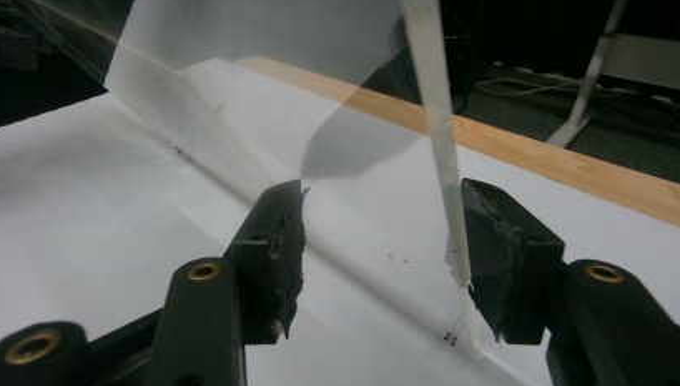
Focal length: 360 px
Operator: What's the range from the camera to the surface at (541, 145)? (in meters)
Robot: roughly 0.386 m
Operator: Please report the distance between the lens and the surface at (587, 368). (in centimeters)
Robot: roughly 6.2 cm
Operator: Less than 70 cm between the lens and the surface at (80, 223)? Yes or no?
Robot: yes
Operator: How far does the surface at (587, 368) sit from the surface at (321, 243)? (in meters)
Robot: roughly 0.217 m
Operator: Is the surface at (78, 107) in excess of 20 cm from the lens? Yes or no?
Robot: yes
